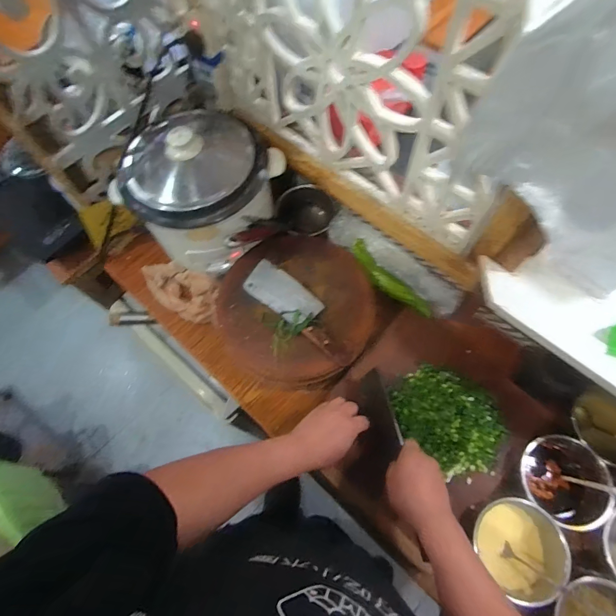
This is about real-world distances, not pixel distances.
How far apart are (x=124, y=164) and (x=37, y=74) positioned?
164 millimetres

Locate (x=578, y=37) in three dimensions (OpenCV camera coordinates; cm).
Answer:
(22.3, -22.4, 31.6)

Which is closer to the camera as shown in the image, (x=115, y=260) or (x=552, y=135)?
(x=552, y=135)

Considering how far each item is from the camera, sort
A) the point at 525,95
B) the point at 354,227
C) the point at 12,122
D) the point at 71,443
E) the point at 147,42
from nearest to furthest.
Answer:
1. the point at 525,95
2. the point at 12,122
3. the point at 147,42
4. the point at 354,227
5. the point at 71,443

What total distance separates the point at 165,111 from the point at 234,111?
134 millimetres

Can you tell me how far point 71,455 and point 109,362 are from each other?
0.385m

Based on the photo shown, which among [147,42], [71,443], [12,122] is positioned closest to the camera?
[12,122]

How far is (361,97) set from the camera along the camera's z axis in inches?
21.84

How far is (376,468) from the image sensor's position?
63.5 cm

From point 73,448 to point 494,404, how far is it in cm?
143.1

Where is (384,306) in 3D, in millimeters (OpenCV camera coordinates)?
(163, -4, 821)

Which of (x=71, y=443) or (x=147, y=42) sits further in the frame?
(x=71, y=443)

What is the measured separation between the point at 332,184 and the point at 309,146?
3.52 inches

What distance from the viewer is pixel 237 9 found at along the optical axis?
61.2cm

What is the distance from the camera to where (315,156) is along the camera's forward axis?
2.449 feet

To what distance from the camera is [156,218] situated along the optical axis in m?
0.663

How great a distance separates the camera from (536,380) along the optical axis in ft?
2.150

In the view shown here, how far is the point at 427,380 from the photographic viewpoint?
2.272 feet

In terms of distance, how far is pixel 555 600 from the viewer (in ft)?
1.783

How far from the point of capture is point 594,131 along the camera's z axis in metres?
0.337

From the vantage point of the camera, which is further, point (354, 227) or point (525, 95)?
point (354, 227)

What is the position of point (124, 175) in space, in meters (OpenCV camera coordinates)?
(-0.321, -0.233, 0.670)

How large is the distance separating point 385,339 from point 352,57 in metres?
0.460
